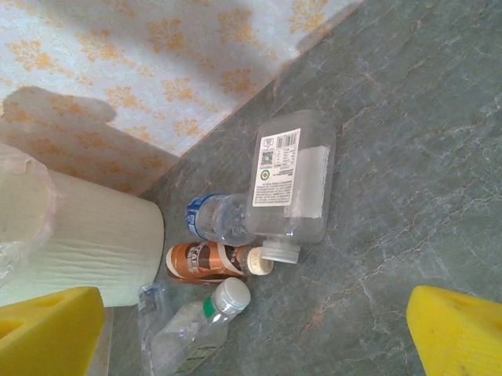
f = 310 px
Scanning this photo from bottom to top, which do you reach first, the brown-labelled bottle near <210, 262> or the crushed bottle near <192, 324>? the crushed bottle
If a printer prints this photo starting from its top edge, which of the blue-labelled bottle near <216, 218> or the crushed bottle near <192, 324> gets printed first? the blue-labelled bottle
